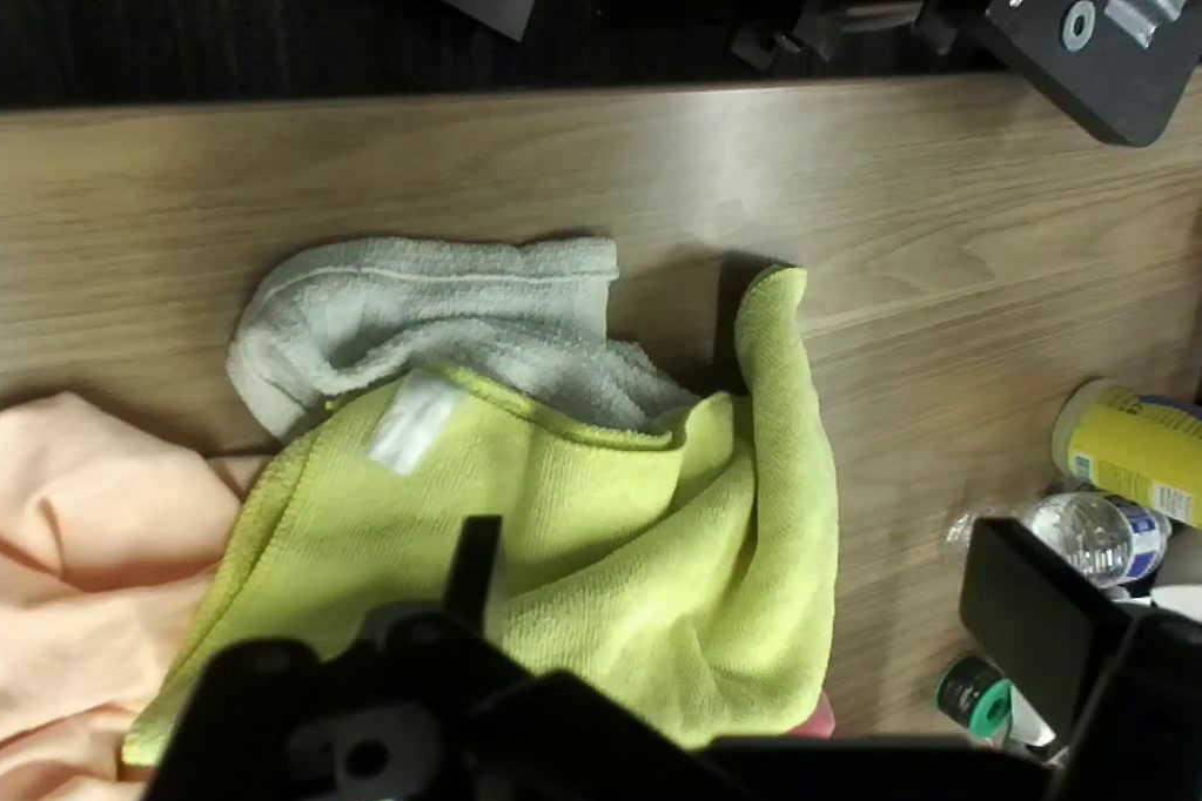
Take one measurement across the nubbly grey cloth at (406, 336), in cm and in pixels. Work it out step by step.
True size: about 14.0 cm
Opposite edges: (232, 340), (607, 332)
Size in the image = sqrt((607 - 232)^2 + (340 - 332)^2) = 375 px
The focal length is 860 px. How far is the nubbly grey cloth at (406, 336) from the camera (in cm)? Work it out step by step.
Distance = focal length * true size / size in the image = 860 * 14.0 / 375 = 32.1 cm
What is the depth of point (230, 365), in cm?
27.9
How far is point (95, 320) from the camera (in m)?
0.262
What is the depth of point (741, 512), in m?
0.330
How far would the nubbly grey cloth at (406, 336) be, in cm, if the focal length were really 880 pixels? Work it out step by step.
Distance = focal length * true size / size in the image = 880 * 14.0 / 375 = 32.9 cm
